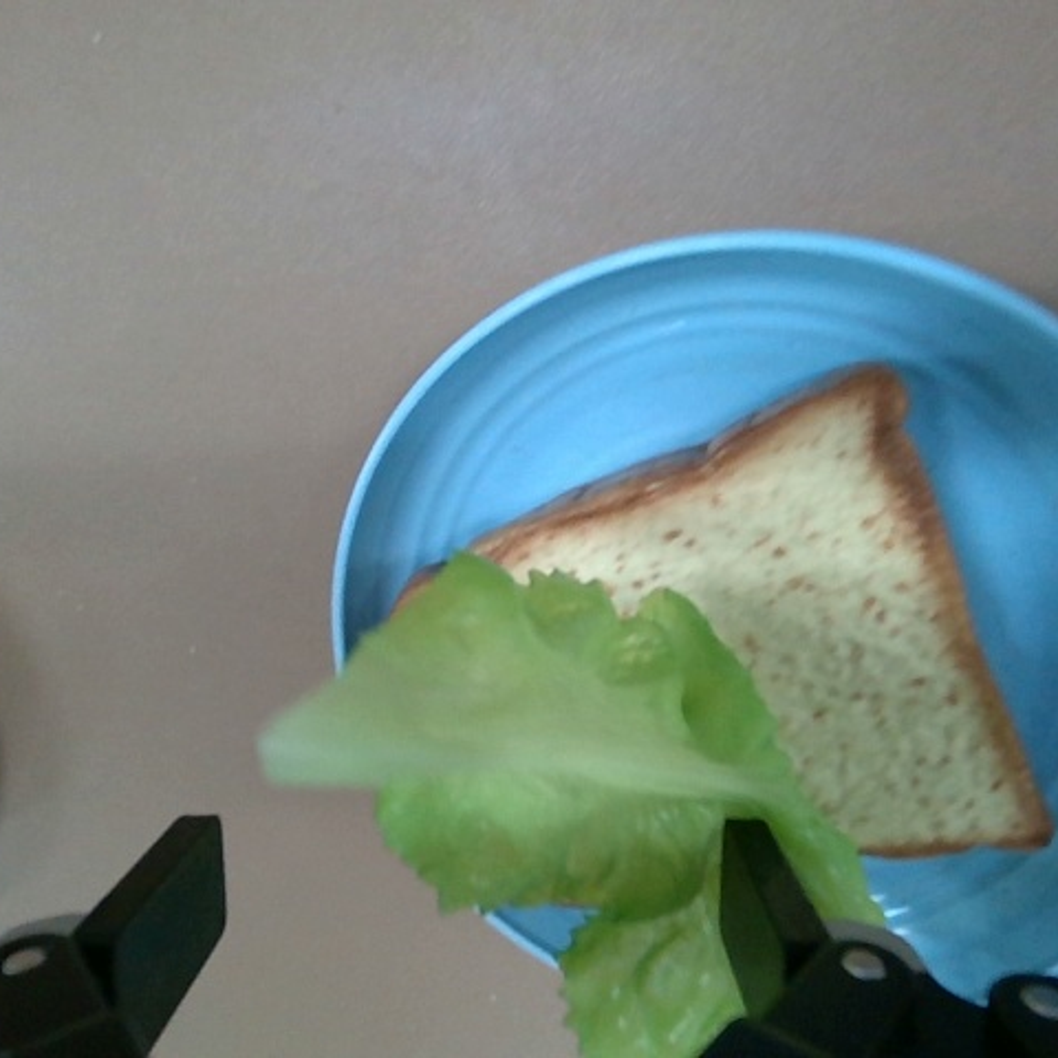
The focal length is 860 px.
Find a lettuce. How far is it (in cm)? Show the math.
Location: (558, 750)
Endpoints: (405, 607), (725, 961)
Apparent size = √((725 - 405)² + (961 - 607)²) = 477 px
Real size ≈ 8.2 cm
Depth = focal length × real size / apparent size = 860 × 8.2 / 477 = 14.8 cm
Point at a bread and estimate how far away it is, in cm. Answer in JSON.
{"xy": [799, 527], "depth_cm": 18.0}
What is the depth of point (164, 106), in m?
0.21
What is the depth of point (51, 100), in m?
0.22
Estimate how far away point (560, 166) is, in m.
0.19
